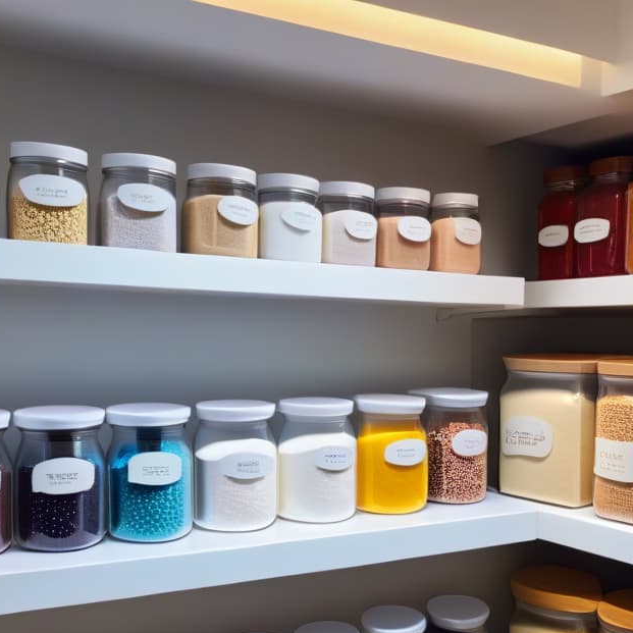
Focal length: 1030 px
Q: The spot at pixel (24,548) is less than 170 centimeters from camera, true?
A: yes
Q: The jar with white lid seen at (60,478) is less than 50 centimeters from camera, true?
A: no
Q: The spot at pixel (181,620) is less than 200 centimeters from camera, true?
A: yes
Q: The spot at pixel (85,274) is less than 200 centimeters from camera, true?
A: yes
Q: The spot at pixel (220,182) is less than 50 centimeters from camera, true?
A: no
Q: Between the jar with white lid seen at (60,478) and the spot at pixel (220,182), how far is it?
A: 33.6 centimeters
